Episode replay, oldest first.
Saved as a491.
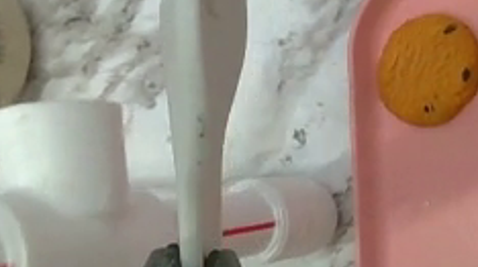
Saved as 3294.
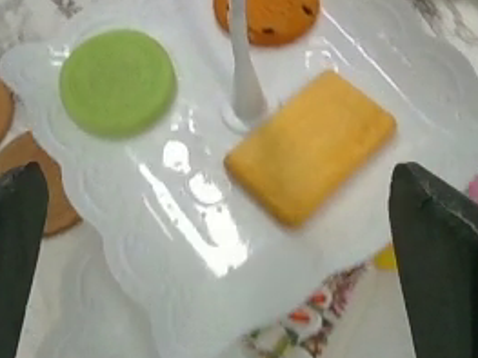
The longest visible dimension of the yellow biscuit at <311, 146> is 2.1 in.
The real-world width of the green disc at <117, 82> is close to 1.8 in.
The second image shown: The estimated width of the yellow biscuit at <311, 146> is 1.4 in.
